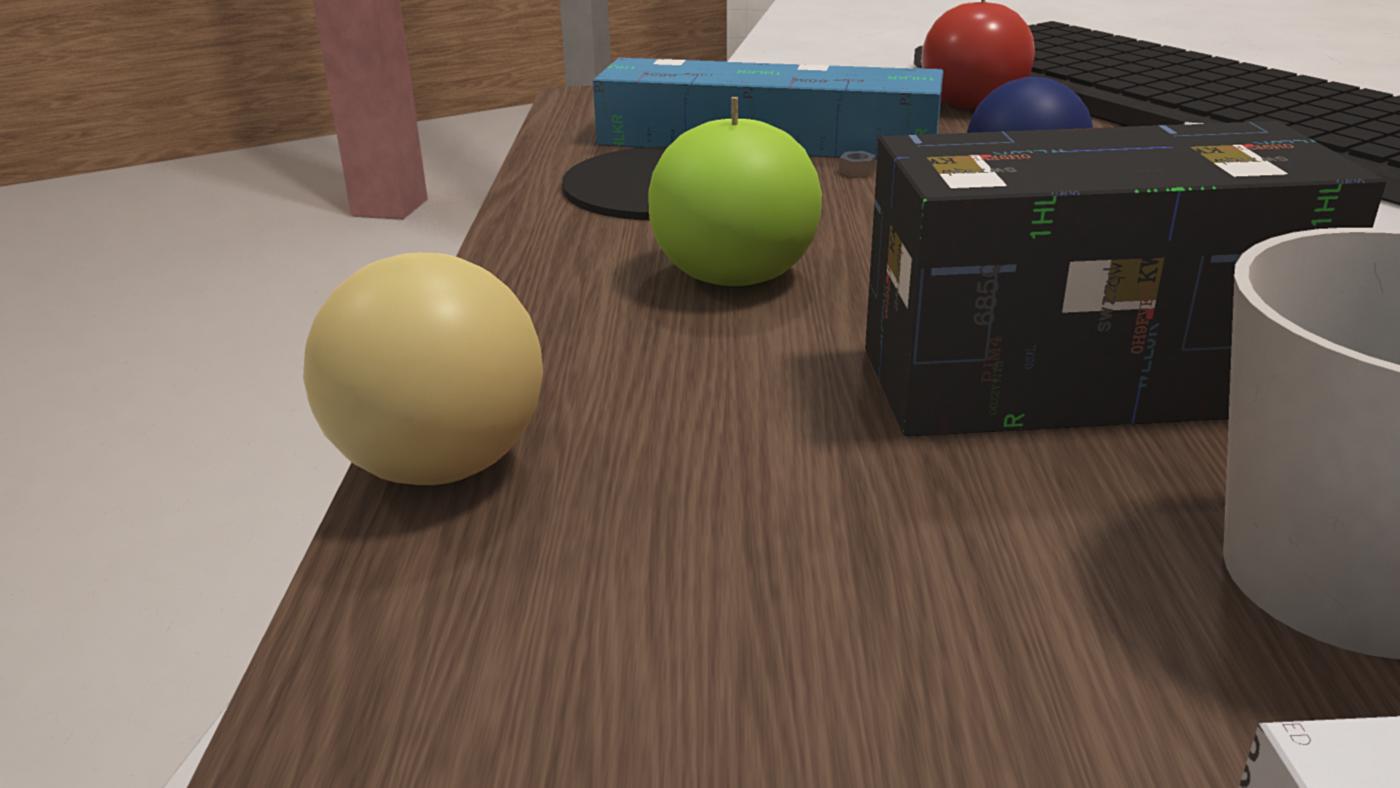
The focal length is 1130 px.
In this image, the depth of the ball at x=422, y=368 is roughly 293mm.
Between the box at x=769, y=96 and the point at x=1374, y=352, the more distant from the lens is the box at x=769, y=96.
The point at x=1263, y=565 and the nut at x=857, y=164 differ in depth, and the closer of them is the point at x=1263, y=565.
Along the camera's viewing axis, the point at x=1287, y=586 is 269mm out.
The depth of the point at x=131, y=406 is 1602mm.
